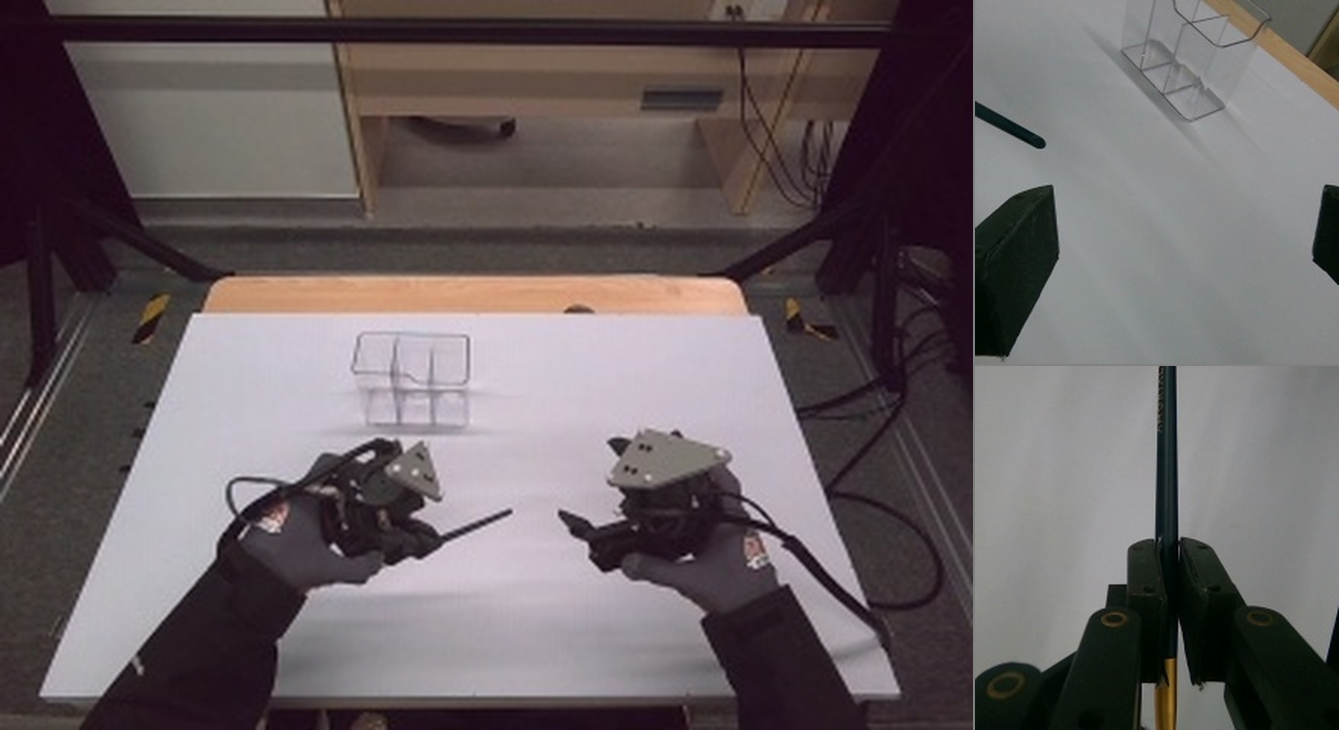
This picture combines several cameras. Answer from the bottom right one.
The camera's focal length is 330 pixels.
How far away from the viewer does the pencil near (1165, 457) sit? Reply in plain English. -> It's roughly 0.095m from the lens.
Judging by depth only, is point (1204, 606) nearer to the viewer than point (1254, 566)? -> Yes.
Report the depth value at point (1186, 393). Reply in plain English. -> That's 0.223m.
which of point (1168, 411) and point (1002, 604) does the camera see from farther away
Reply in plain English. -> Point (1002, 604), by depth.
